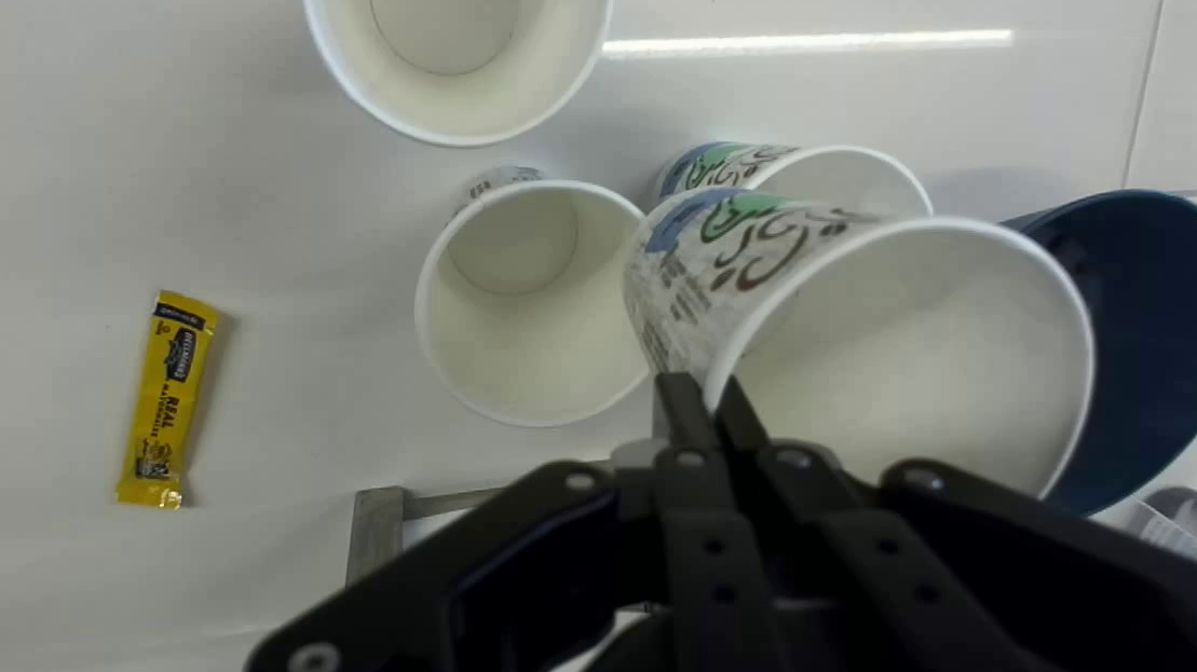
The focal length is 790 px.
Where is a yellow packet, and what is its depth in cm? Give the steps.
Pixel: (186, 319)
Edges: (138, 395), (194, 406)
Apparent size = √((194 − 138)² + (406 − 395)²) = 57 px
Actual size ≈ 2.6 cm
Distance = focal length × actual size ÷ apparent size = 790 × 2.6 ÷ 57 = 36.0 cm
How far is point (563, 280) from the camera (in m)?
0.363
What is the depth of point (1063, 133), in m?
0.400
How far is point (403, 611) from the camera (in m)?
0.093
